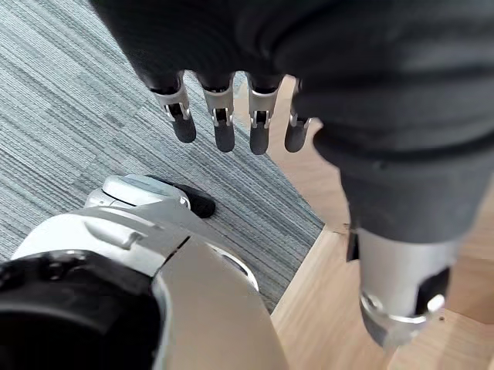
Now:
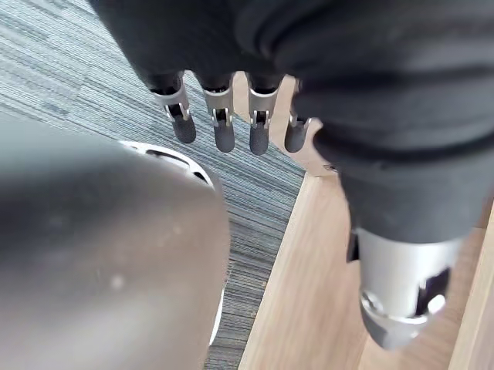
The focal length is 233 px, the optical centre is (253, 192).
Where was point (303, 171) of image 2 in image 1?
[322, 223]
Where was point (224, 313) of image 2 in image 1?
hidden
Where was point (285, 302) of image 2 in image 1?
hidden
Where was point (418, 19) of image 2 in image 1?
on the gripper
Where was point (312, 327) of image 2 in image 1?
out of view
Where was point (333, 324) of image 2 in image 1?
out of view
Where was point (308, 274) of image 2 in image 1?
[306, 334]
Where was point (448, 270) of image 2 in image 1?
on the gripper
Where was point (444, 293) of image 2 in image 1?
on the gripper
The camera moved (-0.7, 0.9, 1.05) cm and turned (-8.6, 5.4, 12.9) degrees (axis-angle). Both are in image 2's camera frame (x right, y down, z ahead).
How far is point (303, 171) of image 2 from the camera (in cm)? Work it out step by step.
Match in image 1: (322, 223)
Lens distortion: small
Without the rotation = (322, 223) rotated by (8.6, -5.4, -12.9) degrees = (300, 175)
Shift in y = 175 - 171 = 4 px, too small to triangulate
Estimated depth ≈ 70.0 cm
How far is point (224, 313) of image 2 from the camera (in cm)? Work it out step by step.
Match in image 1: hidden, so can't triangulate
Estimated depth ≈ 61.6 cm
